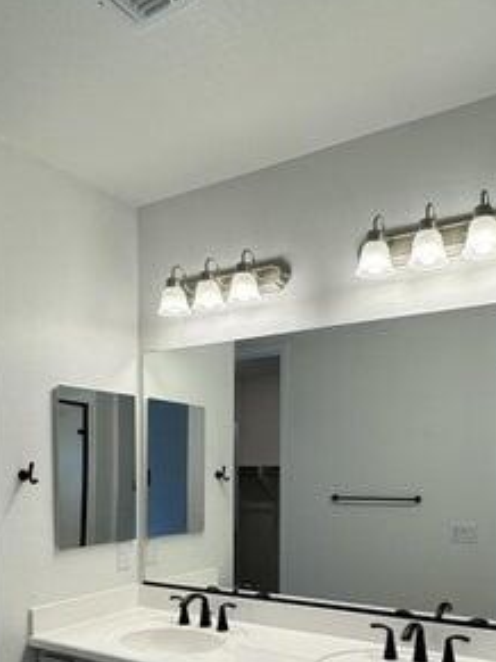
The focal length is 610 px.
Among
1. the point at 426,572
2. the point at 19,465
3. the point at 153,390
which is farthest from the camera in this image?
the point at 153,390

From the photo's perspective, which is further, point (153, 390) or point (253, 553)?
point (153, 390)

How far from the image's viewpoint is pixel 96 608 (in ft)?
7.70

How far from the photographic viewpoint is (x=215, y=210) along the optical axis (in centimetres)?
270

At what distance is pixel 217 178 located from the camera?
2.67 meters

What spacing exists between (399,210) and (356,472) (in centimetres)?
90

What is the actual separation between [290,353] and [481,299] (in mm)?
722

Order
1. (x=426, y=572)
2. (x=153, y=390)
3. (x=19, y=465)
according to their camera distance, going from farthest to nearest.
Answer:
(x=153, y=390), (x=19, y=465), (x=426, y=572)

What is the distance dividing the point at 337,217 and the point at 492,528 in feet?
4.01

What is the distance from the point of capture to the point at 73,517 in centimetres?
237

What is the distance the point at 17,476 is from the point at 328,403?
1.14 m

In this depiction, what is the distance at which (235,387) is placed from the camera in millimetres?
2474

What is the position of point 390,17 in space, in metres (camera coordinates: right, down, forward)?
(0.38, -0.77, 1.80)

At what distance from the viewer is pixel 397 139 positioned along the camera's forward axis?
225 centimetres

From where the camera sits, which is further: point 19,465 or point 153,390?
point 153,390

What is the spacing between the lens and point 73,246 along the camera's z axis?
2.63 meters

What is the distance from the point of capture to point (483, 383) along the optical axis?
190cm

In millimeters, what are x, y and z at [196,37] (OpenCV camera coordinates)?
(-120, -743, 1909)

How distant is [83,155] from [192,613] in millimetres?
1785

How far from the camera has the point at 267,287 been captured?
2451 mm

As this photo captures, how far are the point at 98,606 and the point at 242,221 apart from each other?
1.64m

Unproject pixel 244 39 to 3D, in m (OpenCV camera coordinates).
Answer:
(0.01, -0.75, 1.91)
